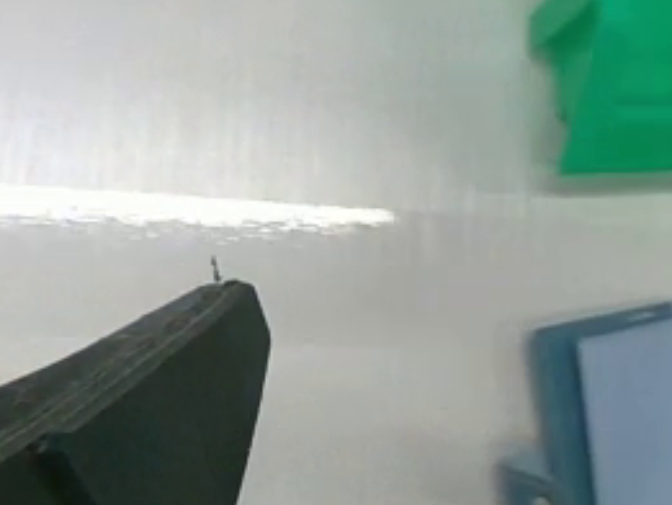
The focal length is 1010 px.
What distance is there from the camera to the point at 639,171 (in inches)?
13.29

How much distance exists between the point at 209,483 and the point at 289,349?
0.695 feet

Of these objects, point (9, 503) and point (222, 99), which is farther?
point (222, 99)

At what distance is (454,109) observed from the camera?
36.1cm

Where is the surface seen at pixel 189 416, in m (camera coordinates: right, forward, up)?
(-0.017, 0.129, -0.020)

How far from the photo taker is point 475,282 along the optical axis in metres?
0.36

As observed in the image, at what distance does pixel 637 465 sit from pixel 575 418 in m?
0.03

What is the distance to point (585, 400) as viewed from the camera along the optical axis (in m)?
0.34

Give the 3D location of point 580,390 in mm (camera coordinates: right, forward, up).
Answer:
(84, 344, -48)

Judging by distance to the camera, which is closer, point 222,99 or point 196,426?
point 196,426

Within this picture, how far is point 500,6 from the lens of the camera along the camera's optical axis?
0.37m

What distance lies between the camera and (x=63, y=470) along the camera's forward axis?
0.10 m

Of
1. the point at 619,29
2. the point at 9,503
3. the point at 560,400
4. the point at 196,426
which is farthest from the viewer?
the point at 560,400

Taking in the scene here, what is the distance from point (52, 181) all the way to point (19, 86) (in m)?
0.03

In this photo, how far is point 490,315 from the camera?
357mm

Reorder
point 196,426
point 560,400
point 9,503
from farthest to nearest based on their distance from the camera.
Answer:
point 560,400 → point 196,426 → point 9,503

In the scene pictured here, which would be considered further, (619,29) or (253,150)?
(253,150)

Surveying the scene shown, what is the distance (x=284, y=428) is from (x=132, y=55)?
0.439 feet

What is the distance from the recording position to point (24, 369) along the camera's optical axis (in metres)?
0.34

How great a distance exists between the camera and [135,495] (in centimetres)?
11.5

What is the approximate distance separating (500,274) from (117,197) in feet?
0.43

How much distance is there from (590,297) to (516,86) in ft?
0.27

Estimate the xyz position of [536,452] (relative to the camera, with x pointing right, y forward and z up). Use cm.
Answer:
(7.1, 35.5, -7.1)
